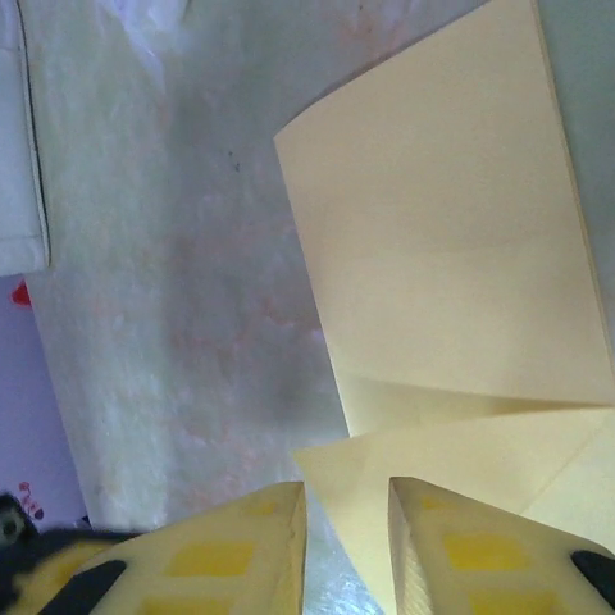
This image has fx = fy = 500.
How far laterally do the gripper fingers have to travel to be aligned with the paper @ (429, 176)? Tell me briefly. Answer: Looks like 2.4 centimetres to the right.
What distance separates the paper @ (429, 176) from the camera? Tell me briefly. Answer: 14.2 centimetres, roughly.
